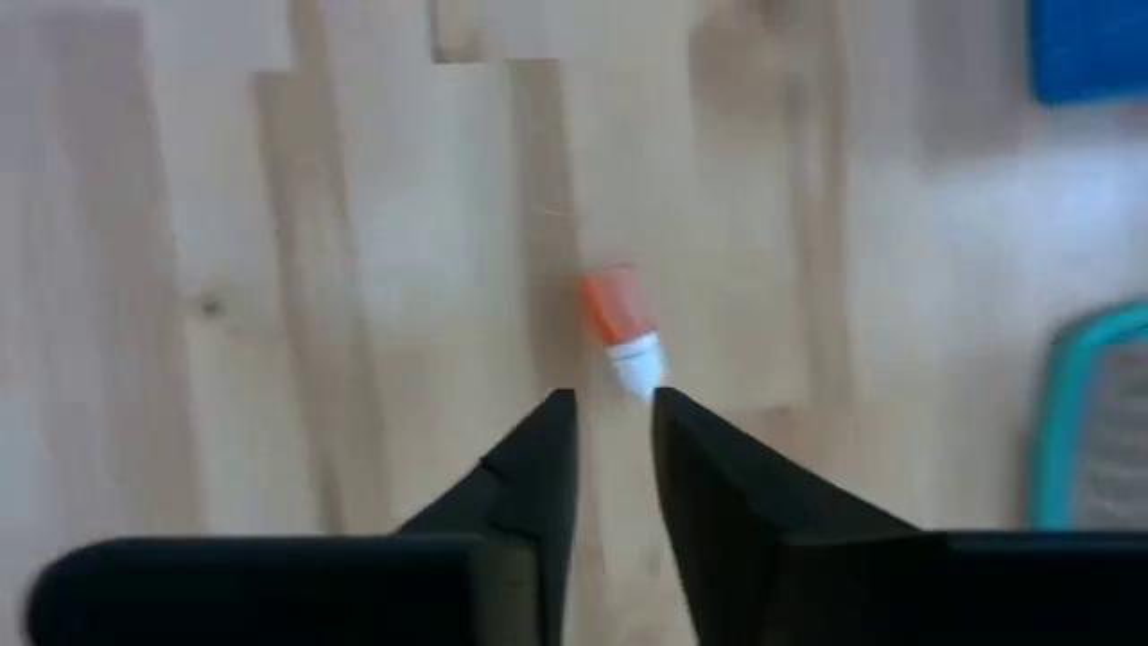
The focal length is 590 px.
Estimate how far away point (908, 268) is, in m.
0.22
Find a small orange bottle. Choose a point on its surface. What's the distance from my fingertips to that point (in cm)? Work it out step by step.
Where the fingertips would meet: pixel (628, 419), depth ≈ 10.9 cm
Small orange bottle: pixel (619, 320), depth ≈ 19.2 cm
Ahead = object depth − fingertip depth = 19.2 − 10.9 = 8.3 cm
Right of the fingertips ≈ 0.5 cm
Down from the fingertips ≈ -1.8 cm
Total distance = √(ahead² + right² + down²) = √(8.3² + 0.5² + (-1.8)²) = 8.5 cm
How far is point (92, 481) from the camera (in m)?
0.19
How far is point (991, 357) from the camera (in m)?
0.23
